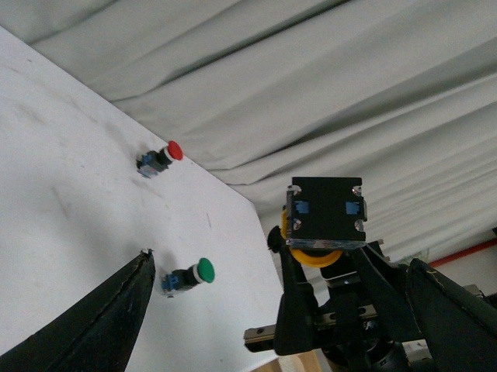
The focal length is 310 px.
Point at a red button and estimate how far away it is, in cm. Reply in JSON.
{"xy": [175, 150], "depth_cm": 53.0}
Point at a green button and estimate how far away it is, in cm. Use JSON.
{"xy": [206, 269], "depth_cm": 44.6}
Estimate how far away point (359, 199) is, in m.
0.155
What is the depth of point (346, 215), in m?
0.152
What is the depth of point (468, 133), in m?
0.875
